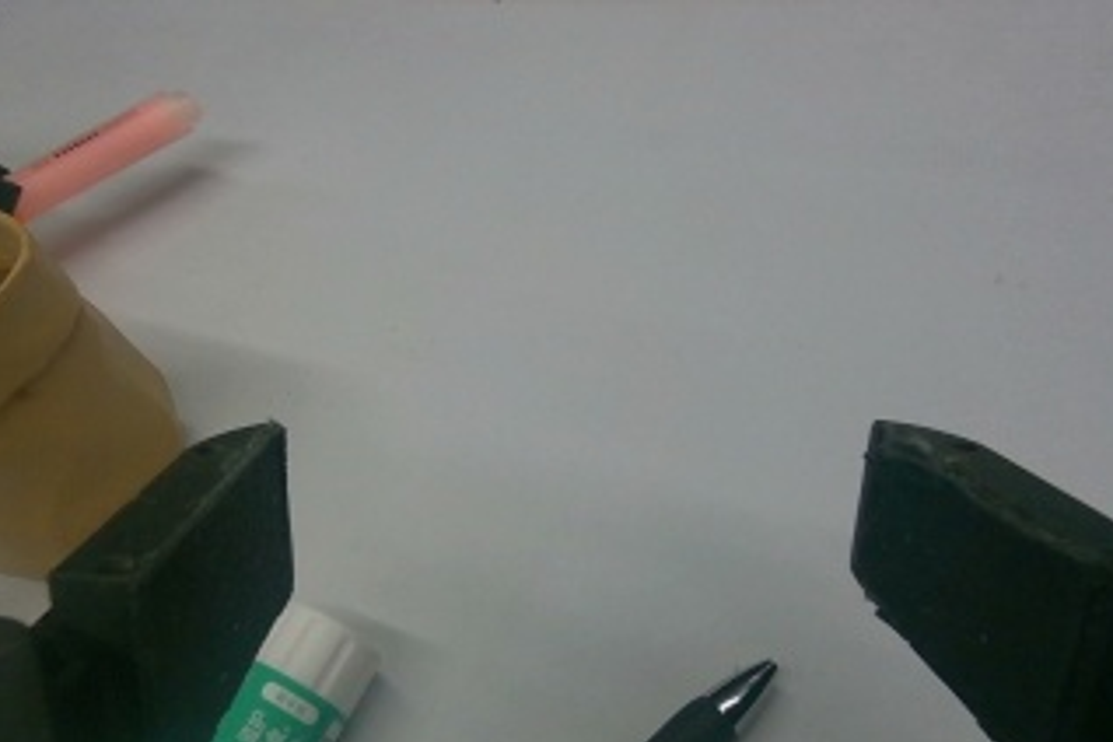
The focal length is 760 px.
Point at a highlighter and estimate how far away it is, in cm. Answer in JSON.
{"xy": [162, 117], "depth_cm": 31.2}
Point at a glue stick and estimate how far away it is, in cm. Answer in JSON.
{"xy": [309, 673], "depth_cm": 15.3}
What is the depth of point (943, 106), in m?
0.266
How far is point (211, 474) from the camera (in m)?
0.083
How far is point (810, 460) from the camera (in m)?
0.188
